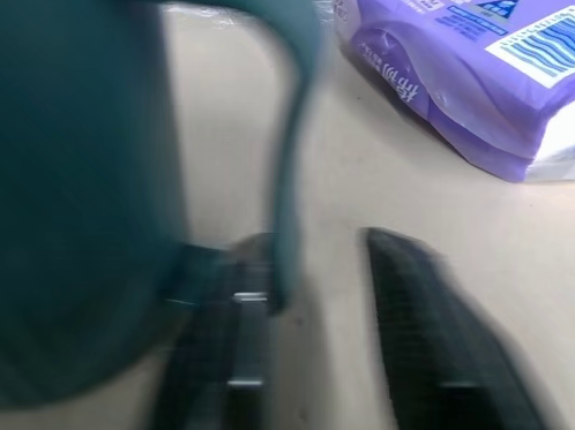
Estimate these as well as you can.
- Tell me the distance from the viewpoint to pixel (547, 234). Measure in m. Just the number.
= 0.143
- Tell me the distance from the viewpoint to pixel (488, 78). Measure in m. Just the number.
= 0.144
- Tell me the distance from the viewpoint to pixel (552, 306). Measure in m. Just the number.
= 0.125
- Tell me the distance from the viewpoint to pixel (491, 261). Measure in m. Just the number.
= 0.136
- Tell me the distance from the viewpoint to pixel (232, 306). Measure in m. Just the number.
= 0.068
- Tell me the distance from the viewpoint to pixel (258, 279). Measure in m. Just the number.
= 0.074
